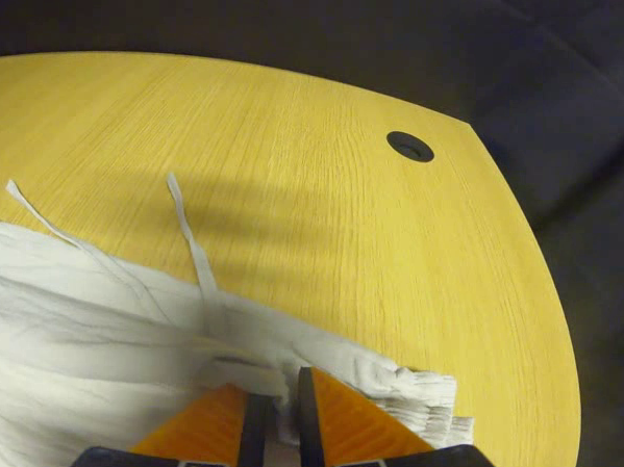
From where the picture was taken, the spot at (408, 103) is about 42.9 centimetres away.
The range from the camera to the spot at (398, 323) is 18.6 centimetres.
In this photo, of the spot at (100, 27) and the spot at (545, 286), the more distant one is the spot at (100, 27).
The camera is separated from the spot at (189, 102) by 28.7 centimetres.
Between the spot at (388, 146) and the spot at (440, 426), the one that comes first in depth is the spot at (440, 426).
The distance separating the spot at (189, 102) and the spot at (398, 323) is roughly 28.5 centimetres.
